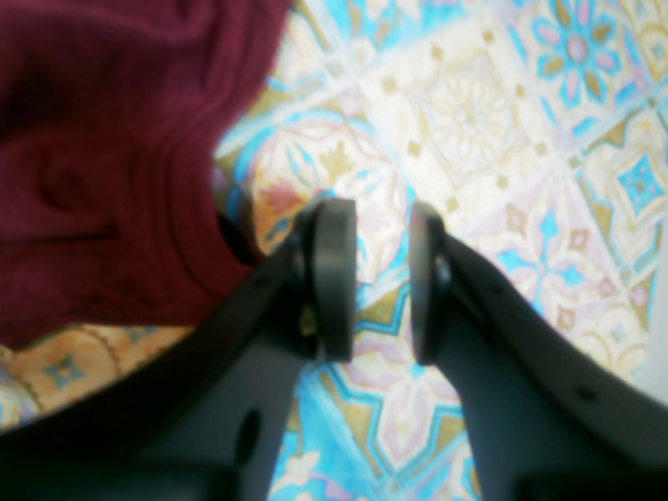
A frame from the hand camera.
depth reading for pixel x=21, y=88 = 16 centimeters
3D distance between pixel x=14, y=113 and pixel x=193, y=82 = 7 centimeters
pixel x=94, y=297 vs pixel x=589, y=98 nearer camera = pixel x=94, y=297
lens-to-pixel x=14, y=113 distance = 16 centimeters
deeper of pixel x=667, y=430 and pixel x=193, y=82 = pixel x=193, y=82
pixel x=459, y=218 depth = 19 centimeters
